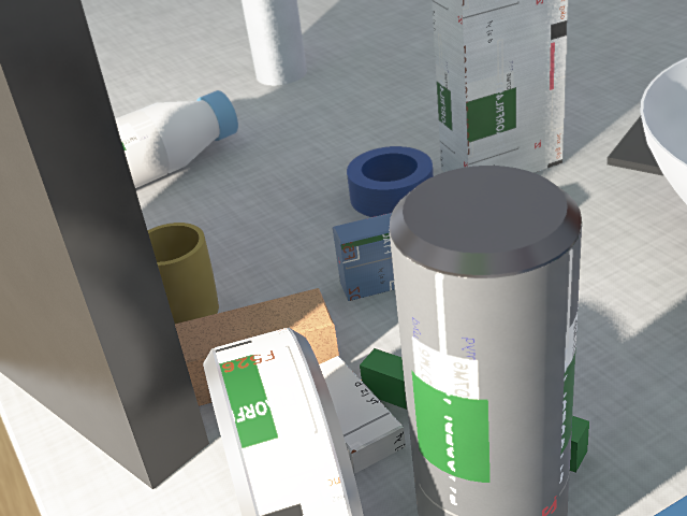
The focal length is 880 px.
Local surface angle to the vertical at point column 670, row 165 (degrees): 16
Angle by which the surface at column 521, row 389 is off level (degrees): 90
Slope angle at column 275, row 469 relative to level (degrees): 48
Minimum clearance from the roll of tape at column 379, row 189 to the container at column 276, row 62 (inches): 6.4
